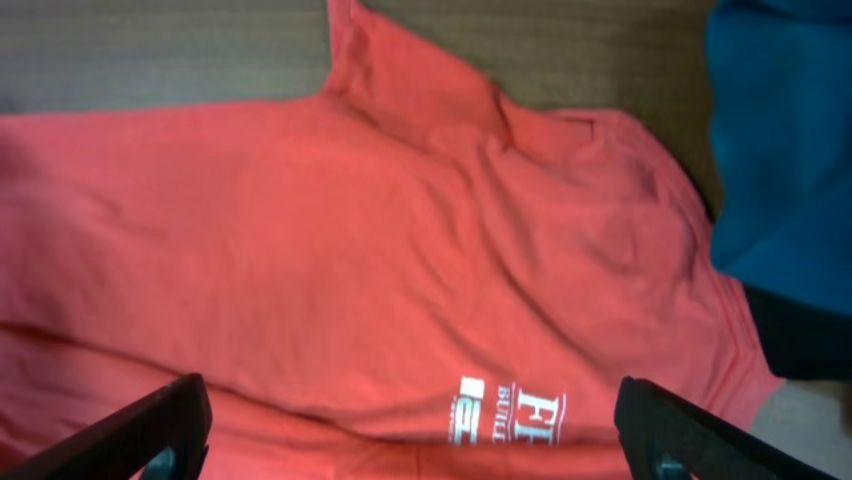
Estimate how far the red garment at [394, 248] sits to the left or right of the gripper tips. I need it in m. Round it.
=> 0.02 m left
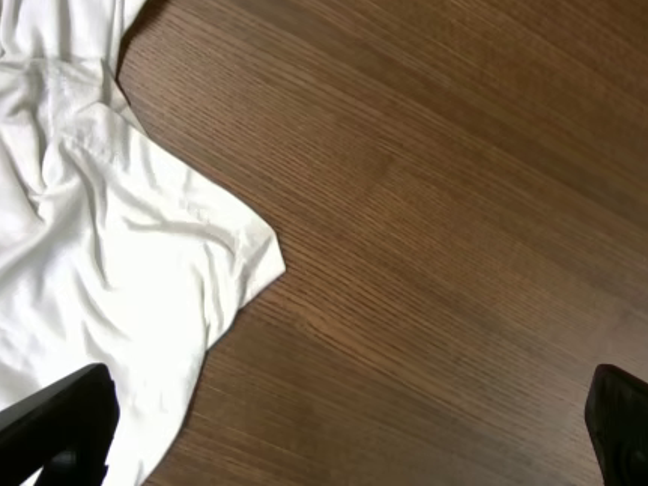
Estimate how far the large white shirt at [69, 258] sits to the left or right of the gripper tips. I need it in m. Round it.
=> 0.13 m left
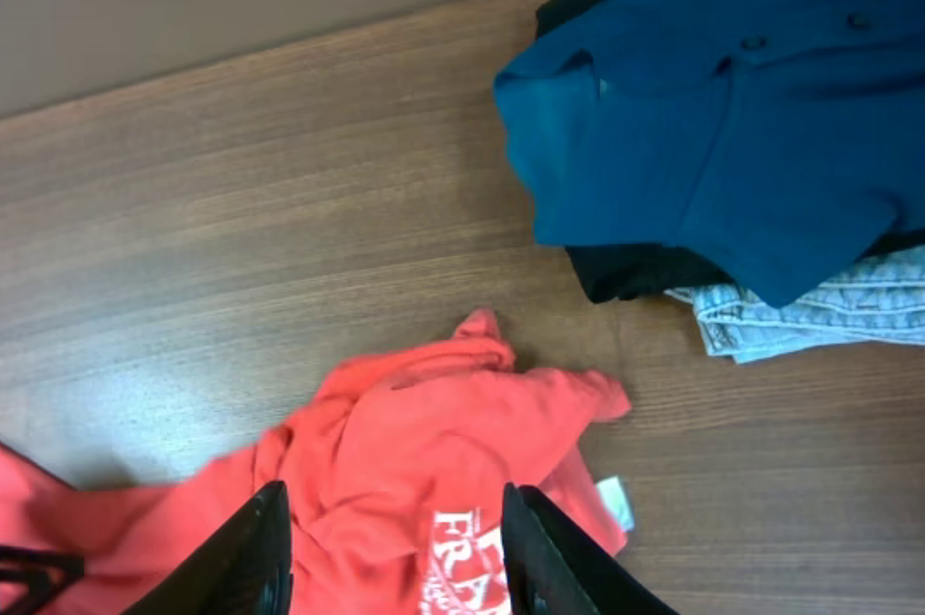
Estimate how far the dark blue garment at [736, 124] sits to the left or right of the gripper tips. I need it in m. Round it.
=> 0.18 m right
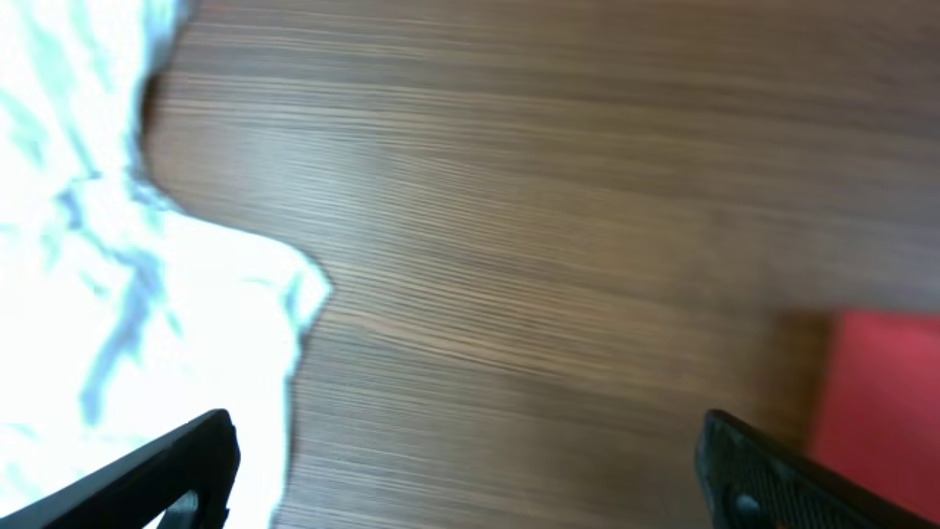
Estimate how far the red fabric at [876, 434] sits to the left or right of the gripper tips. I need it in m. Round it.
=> 0.19 m right
